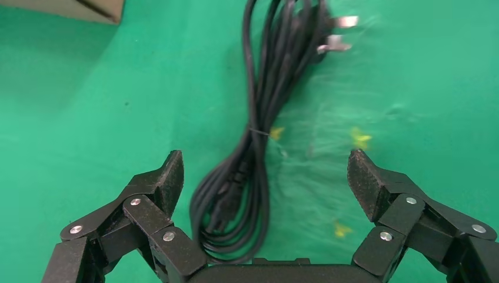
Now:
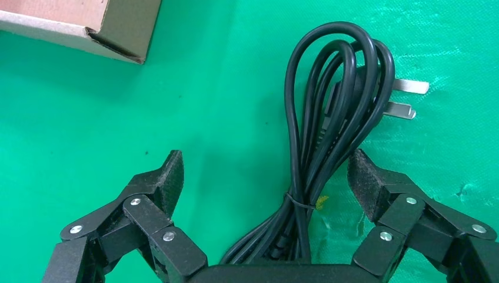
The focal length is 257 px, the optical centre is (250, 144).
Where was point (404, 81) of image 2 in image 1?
[339, 19]
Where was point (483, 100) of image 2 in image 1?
[406, 33]
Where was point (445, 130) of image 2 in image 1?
[377, 61]
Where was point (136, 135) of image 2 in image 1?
[117, 88]
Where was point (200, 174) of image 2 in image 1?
[175, 118]
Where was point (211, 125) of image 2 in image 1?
[182, 74]
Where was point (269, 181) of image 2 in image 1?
[234, 119]
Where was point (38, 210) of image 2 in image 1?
[34, 165]
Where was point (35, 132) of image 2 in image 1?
[25, 94]
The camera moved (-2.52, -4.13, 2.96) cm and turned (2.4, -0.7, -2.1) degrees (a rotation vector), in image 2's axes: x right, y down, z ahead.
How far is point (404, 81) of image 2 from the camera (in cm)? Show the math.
Match in image 1: (339, 19)
Lens distortion: small
With the camera's turn undone = (339, 19) rotated by (-2.4, 0.7, 2.1) degrees = (345, 35)
Shift in x = 345 − 404 = -59 px
Pixels from centre = 345 − 250 = 95 px
Depth = (focal length × move right − pixels from centre × move ahead) / shift = (257 × (-2.52) − 95 × 2.96) / (-59) = (-647.64 − 281.2) / (-59) = -928.84 / (-59) = 15.7 cm
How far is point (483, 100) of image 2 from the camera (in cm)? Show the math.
Match in image 1: (406, 33)
Lens distortion: small
With the camera's turn undone = (406, 33) rotated by (-2.4, 0.7, 2.1) degrees = (411, 51)
Shift in x = 411 − 483 = -72 px
Pixels from centre = 411 − 250 = 161 px
Depth = (focal length × move right − pixels from centre × move ahead) / shift = (257 × (-2.52) − 161 × 2.96) / (-72) = (-647.64 − 476.56) / (-72) = -1124.2 / (-72) = 15.6 cm
